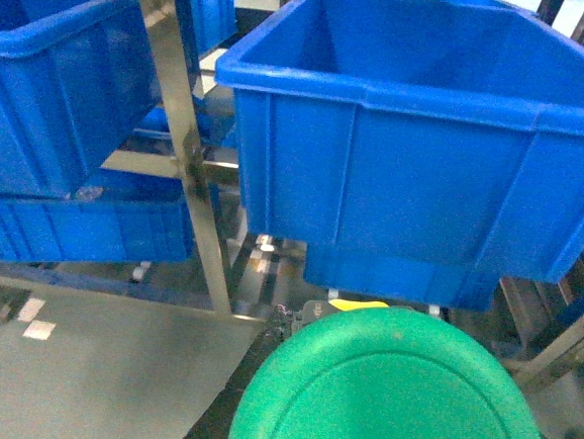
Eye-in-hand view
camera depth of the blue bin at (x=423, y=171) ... 33.2 centimetres
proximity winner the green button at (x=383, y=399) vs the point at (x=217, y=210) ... the green button at (x=383, y=399)
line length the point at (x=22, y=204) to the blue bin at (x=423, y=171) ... 82.5 centimetres
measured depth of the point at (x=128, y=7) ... 50.6 centimetres
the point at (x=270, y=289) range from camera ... 120.3 centimetres
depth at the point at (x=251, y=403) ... 6.9 centimetres
